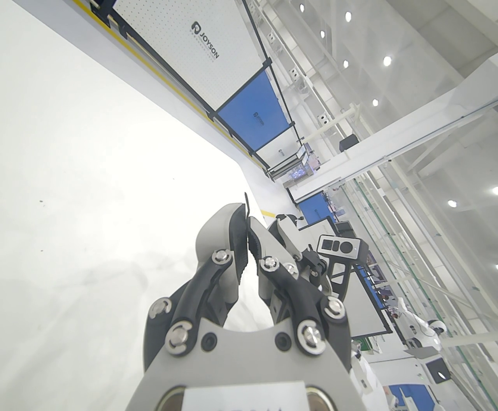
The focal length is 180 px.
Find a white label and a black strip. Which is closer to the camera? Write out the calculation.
White label: pixel (275, 396), depth ≈ 5.2 cm
Black strip: pixel (267, 63), depth ≈ 193.7 cm
Depths: 5.2 < 193.7
Closer to the camera: white label
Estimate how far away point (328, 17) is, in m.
3.431
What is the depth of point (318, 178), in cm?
321.9
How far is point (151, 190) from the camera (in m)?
0.293
